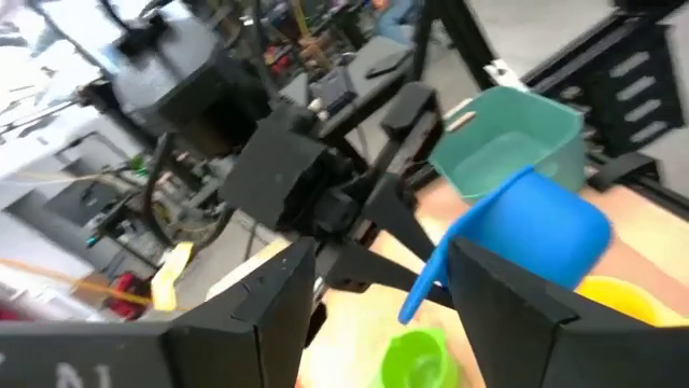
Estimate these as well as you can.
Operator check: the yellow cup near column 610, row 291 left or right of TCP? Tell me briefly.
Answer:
right
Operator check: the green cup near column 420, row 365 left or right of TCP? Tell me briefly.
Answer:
right
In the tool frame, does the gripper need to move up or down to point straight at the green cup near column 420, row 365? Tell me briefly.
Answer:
Move the gripper down.
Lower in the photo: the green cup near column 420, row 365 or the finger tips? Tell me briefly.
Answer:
In the photo, the green cup near column 420, row 365 appears lower than the finger tips.
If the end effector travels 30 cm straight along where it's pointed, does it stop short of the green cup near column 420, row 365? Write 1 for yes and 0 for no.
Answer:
0
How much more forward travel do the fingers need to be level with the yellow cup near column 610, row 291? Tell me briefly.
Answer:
Estimated 12.2 cm.
